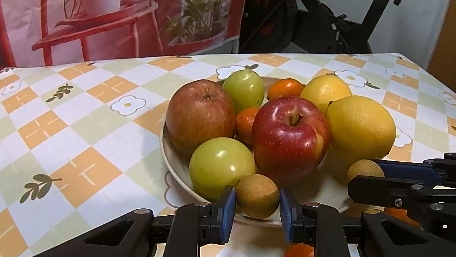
Comparing how far the exercise bike at (272, 21) and the green apple at (220, 162) are from the camera, the farther is the exercise bike.
In camera coordinates, the beige plate at (324, 187) has a depth of two hundred twenty-one millimetres.
In the real scene, the exercise bike at (272, 21) and the beige plate at (324, 187) are separated by one thousand two hundred nine millimetres, point to point.
The estimated width of the red apple at (290, 133) is fifty-eight millimetres.
In camera coordinates, the red apple at (290, 133) has a depth of one hundred eighty-seven millimetres.
